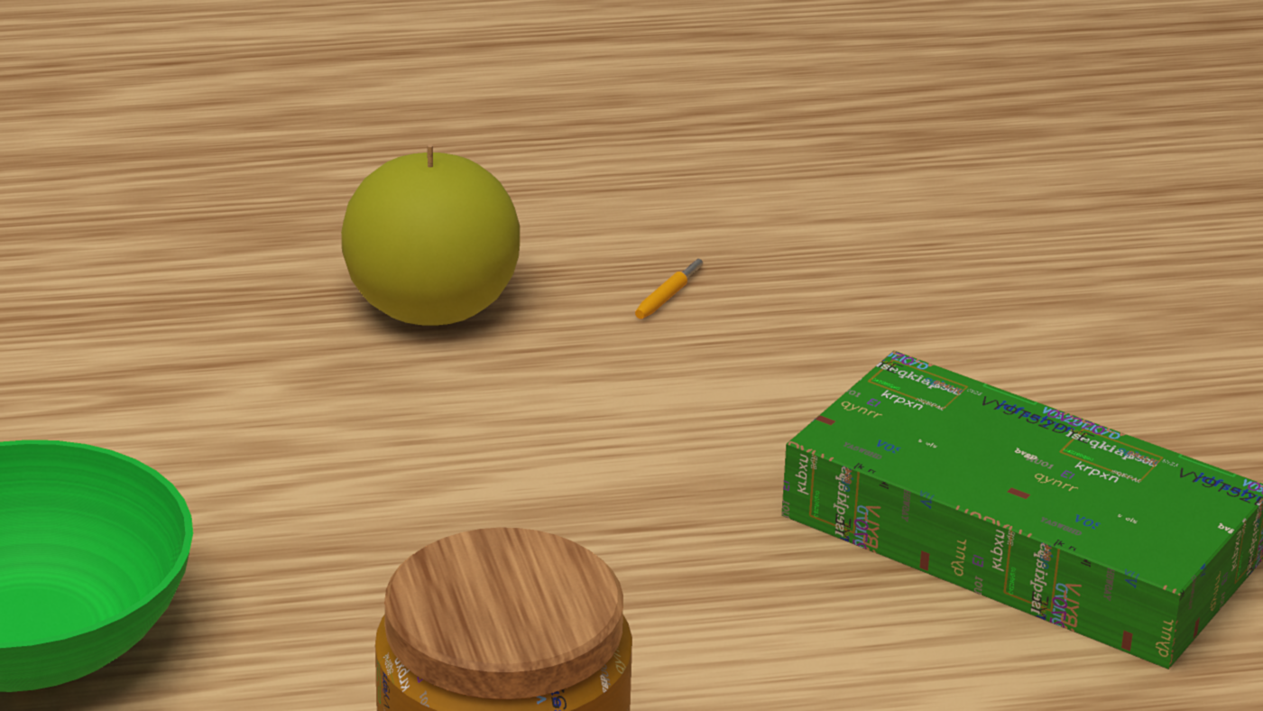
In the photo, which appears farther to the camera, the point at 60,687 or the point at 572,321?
the point at 572,321

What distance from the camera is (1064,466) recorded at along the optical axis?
122.9cm

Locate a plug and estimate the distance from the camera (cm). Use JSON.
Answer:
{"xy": [667, 290], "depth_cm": 139.5}

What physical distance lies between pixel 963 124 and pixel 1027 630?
0.418m

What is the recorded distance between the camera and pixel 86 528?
1208mm

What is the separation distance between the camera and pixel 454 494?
1266 mm

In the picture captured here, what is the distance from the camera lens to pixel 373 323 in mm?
1377

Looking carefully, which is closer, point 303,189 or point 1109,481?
point 1109,481

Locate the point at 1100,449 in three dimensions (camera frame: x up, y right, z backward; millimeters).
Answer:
(-38, 188, -1240)

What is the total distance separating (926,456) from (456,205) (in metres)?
0.243

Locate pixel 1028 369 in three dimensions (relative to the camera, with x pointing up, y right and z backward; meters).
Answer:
(-0.006, 0.175, -1.359)

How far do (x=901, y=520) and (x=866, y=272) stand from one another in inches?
9.02

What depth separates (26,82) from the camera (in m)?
1.564

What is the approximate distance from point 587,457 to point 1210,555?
0.266 meters

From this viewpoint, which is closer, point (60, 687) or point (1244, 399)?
point (60, 687)

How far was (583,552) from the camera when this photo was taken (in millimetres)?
1063

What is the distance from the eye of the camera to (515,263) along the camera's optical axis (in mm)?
1365

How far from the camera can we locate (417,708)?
1.026 meters
